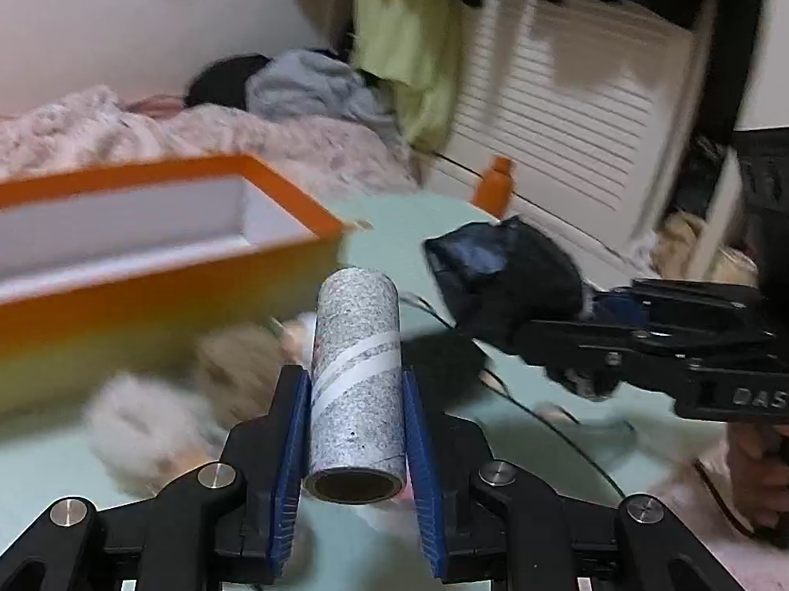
[request] Quick check: width of the grey speckled roll?
[reply] It's about 20 millimetres across.
[request] Find the depth of the orange box near x=58, y=321.
[reply] About 183 millimetres from the camera.
